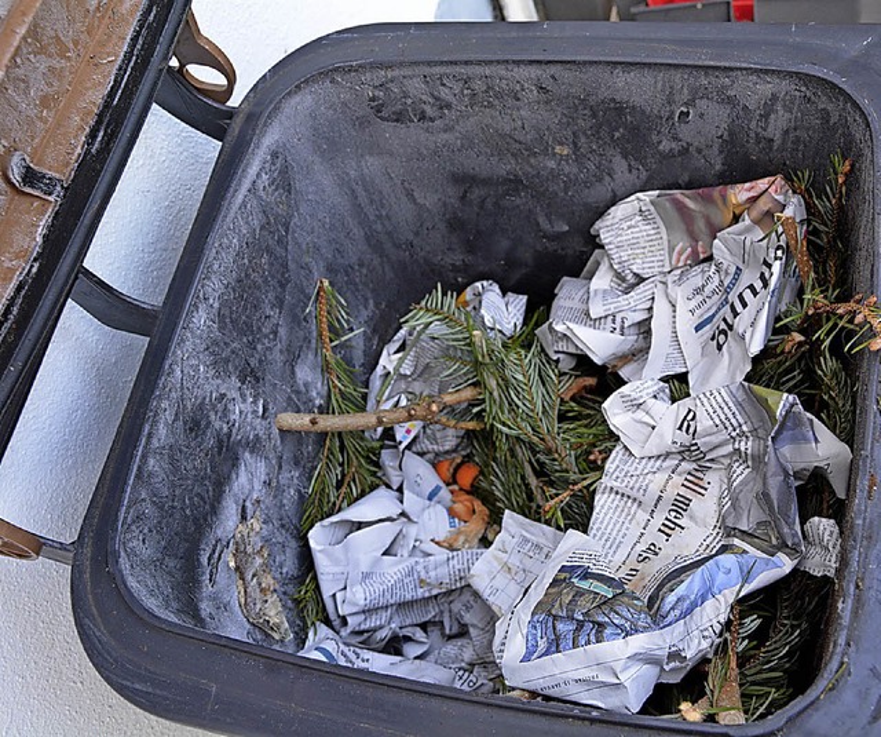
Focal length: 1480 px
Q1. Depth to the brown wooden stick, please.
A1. Estimated at 1.35 m.

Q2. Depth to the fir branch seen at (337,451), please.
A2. Estimated at 1.41 m.

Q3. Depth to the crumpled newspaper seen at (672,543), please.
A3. Estimated at 1.23 m.

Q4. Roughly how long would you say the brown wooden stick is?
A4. I'd put the brown wooden stick at 0.19 m.

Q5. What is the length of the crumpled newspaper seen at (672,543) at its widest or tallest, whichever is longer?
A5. That's around 0.31 m.

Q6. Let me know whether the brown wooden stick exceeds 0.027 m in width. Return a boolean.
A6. false

